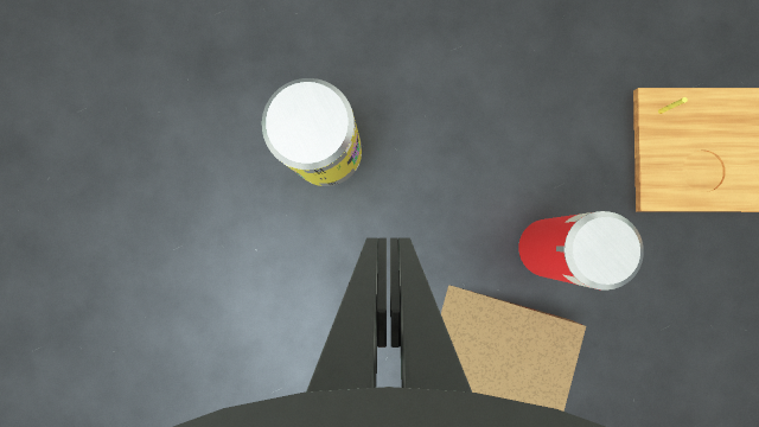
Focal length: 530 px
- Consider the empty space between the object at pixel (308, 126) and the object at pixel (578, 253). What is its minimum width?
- about 162 mm
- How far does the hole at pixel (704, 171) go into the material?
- about 3 mm
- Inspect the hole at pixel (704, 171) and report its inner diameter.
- about 38 mm
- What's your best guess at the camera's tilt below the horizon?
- about 87 degrees
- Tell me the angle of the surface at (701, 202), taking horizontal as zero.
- about 0 degrees
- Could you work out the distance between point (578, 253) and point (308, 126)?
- about 203 mm
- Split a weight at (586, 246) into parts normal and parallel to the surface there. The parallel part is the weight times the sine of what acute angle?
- about 0 degrees
